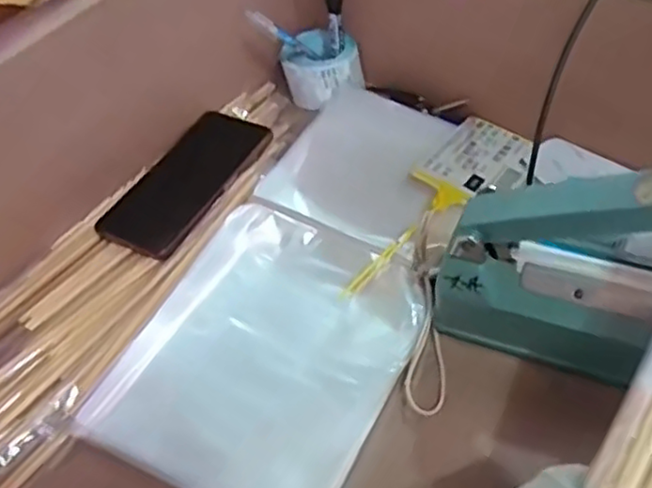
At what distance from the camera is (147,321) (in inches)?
21.29

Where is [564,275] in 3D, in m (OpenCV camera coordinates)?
(0.162, 0.021, 0.431)

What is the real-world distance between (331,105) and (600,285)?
13.64 inches

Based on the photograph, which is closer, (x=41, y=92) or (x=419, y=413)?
(x=419, y=413)

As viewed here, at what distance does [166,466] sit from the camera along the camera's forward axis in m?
0.50

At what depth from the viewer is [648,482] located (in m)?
0.30

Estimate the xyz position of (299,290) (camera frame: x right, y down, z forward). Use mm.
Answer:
(-20, 38, 548)

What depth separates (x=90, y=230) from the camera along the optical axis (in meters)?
0.60

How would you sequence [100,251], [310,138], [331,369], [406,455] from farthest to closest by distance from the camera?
[310,138], [100,251], [331,369], [406,455]

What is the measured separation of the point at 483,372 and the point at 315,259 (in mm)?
170

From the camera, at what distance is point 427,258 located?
1.694 ft

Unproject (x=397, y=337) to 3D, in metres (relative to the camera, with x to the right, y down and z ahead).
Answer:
(0.056, 0.072, 0.501)

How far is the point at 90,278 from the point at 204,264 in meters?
0.09

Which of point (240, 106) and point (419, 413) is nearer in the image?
point (419, 413)

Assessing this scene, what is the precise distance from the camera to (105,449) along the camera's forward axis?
499mm

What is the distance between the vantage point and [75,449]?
1.646 ft

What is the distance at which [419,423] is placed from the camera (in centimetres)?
46.3

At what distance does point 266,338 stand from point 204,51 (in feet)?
0.91

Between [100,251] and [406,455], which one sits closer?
[406,455]

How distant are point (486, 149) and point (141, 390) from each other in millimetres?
353

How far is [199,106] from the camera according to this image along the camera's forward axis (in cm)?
66.6

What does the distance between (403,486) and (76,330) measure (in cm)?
28.2

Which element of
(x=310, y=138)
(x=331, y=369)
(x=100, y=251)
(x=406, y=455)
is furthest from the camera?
(x=310, y=138)
